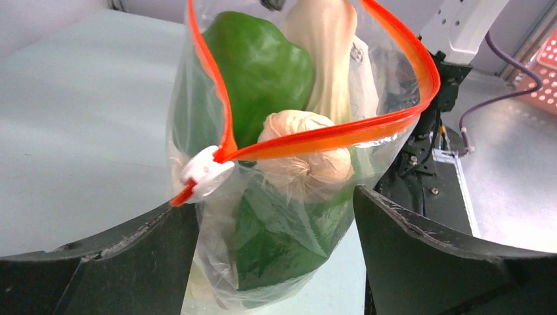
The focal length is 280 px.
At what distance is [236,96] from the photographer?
15.0cm

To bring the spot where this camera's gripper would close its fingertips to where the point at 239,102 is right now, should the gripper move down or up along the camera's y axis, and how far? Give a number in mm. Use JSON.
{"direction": "up", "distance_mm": 48}

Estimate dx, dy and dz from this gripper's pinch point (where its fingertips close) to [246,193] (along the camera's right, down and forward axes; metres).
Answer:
(-0.013, -0.004, -0.028)

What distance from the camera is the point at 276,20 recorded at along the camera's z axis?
0.199 metres

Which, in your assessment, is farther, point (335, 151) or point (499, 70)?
point (499, 70)

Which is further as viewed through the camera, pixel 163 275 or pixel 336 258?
pixel 336 258

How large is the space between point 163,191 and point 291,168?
29.8cm

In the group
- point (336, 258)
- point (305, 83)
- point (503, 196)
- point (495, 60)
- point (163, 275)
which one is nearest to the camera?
point (163, 275)

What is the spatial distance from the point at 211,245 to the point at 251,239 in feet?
0.068

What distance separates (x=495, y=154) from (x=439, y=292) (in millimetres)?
519

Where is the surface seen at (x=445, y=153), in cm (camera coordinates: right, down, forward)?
(27.2, -0.8, 46.3)

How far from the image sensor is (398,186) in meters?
0.405

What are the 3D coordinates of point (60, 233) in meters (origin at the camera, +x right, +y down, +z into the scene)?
(-0.247, 0.085, 0.313)

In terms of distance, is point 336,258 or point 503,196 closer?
point 336,258

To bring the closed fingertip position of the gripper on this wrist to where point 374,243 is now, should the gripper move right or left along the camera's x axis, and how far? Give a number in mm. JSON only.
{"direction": "right", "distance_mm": 40}

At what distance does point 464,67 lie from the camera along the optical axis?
36.7 cm

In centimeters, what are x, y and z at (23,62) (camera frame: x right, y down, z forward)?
(-48.5, -18.0, 53.0)

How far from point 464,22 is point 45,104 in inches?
24.35

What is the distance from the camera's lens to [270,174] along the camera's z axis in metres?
0.113

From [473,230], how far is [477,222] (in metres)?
0.017

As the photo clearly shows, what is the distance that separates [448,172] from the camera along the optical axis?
0.431 metres

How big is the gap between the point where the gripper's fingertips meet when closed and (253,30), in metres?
0.089

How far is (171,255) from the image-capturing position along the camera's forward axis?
105 millimetres

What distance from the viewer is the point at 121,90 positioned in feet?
1.640

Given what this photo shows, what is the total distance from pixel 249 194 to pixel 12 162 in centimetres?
42.4

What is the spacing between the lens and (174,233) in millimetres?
108

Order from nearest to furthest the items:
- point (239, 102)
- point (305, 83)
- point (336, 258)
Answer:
1. point (239, 102)
2. point (305, 83)
3. point (336, 258)
